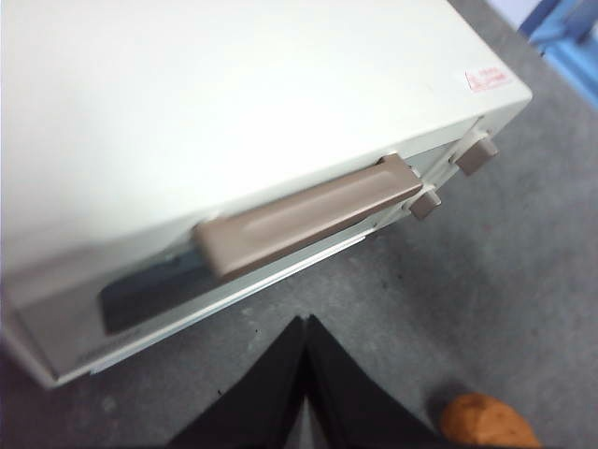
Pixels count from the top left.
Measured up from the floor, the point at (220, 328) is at 0 inches.
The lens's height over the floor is 14 inches.
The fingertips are 10 inches off the floor.
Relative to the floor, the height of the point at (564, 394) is 0 inches.
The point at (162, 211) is 8 inches above the floor.
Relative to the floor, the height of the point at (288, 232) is 8 inches.
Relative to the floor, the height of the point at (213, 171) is 8 inches.
